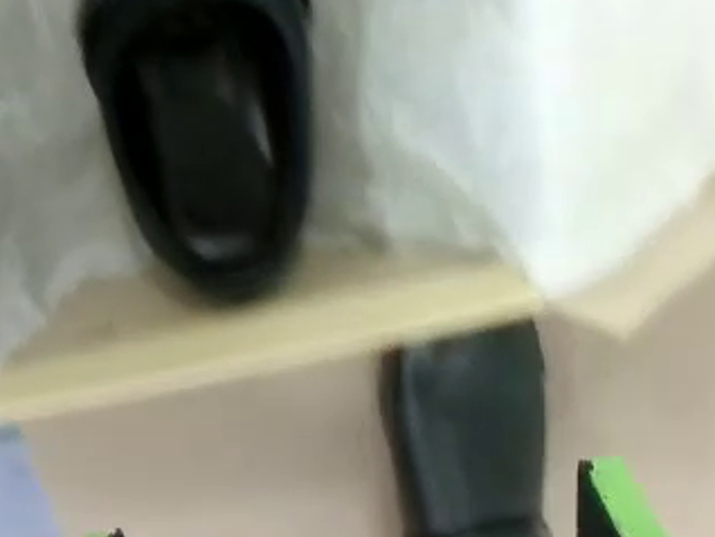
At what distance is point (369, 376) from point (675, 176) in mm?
183

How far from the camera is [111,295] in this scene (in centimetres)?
32.8

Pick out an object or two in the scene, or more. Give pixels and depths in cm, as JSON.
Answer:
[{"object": "box", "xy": [250, 342], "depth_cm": 26.8}]

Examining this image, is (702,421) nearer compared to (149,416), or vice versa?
(149,416)

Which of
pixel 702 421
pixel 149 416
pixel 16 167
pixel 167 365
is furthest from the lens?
pixel 702 421

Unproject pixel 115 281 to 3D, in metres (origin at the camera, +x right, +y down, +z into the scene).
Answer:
(-0.105, 0.006, 0.343)

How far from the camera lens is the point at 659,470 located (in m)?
0.497

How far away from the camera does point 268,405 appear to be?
412 mm

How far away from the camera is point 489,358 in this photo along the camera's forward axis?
38.8 centimetres

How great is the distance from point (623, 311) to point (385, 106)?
11.6 cm

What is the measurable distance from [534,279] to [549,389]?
0.185 meters

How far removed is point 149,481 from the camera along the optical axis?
1.357 feet

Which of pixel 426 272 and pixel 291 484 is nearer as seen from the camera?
pixel 426 272

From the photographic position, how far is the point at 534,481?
408 mm

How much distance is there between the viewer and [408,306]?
0.277 m

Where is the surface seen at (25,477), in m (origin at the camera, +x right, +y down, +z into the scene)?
(-0.603, 0.382, 1.364)

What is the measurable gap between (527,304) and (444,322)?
32 mm

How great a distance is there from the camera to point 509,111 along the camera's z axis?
263mm
